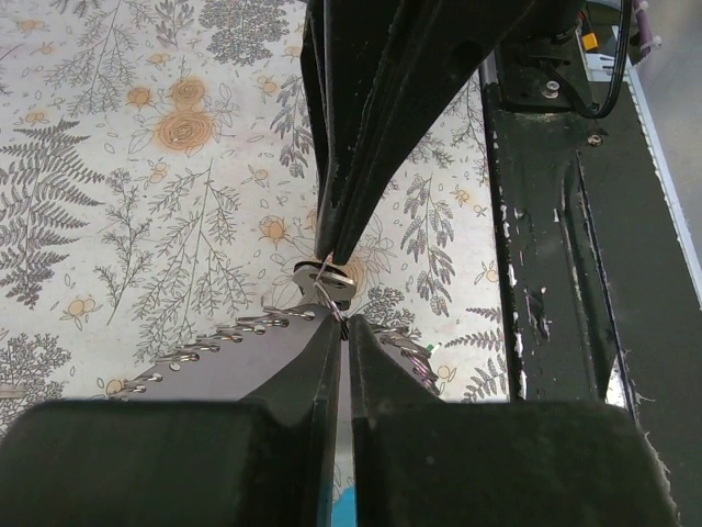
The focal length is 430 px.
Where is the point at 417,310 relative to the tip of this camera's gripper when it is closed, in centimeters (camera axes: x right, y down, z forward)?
(4.4, 0.7, 11.8)

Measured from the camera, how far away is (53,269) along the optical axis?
27.6 cm

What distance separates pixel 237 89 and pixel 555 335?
30.1 cm

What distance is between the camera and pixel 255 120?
13.10 inches

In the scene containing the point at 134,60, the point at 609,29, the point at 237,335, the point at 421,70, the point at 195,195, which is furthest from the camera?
the point at 609,29

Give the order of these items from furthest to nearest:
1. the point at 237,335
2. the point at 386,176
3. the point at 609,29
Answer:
the point at 609,29
the point at 237,335
the point at 386,176

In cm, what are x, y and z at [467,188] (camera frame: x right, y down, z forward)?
(8.2, -5.8, 30.7)

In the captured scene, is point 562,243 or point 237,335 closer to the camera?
point 237,335

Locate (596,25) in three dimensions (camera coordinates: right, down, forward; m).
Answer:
(0.224, -0.224, 0.388)

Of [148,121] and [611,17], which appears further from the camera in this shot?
[611,17]

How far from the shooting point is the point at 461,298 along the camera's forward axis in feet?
0.888

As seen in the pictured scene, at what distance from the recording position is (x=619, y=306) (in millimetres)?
265

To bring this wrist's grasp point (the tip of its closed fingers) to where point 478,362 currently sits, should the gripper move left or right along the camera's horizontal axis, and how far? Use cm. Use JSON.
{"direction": "right", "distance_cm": 7.8}

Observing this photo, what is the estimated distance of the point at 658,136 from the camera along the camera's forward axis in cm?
32.6

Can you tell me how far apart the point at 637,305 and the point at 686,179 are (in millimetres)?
118

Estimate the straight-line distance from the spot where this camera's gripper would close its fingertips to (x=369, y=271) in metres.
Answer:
0.130

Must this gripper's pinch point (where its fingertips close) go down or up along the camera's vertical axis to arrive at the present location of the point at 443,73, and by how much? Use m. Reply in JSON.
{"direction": "up", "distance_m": 0.066}

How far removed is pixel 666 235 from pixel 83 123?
0.435 meters

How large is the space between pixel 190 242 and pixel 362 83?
21.3 centimetres

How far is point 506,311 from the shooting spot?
269 mm

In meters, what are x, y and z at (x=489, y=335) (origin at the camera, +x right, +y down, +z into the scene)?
(0.083, 0.040, 0.260)

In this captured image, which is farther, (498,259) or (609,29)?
(609,29)

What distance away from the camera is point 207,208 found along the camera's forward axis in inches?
11.71

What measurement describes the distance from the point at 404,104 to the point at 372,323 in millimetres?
172

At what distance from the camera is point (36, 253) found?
0.281 metres

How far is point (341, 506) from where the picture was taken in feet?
0.716

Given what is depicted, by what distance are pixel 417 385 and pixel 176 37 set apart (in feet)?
1.322
